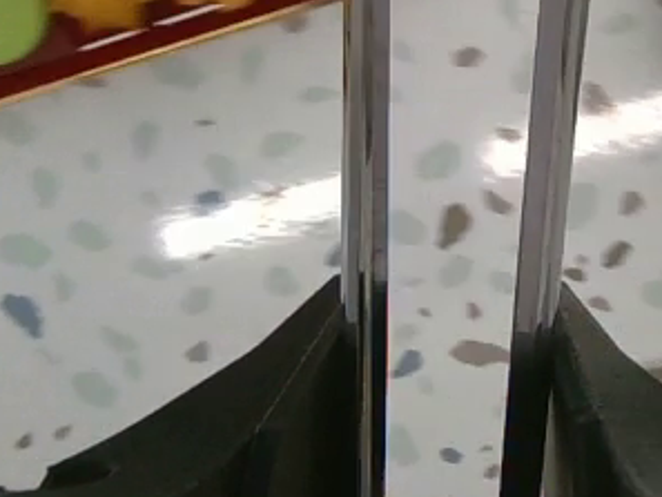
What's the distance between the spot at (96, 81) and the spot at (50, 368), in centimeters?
12.5 centimeters
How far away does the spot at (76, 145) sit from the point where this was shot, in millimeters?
350 millimeters
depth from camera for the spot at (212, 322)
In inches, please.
14.8 inches
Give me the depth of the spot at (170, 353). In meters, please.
0.383 meters
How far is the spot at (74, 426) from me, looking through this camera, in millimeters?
401 millimeters
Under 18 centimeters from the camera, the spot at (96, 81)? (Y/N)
N
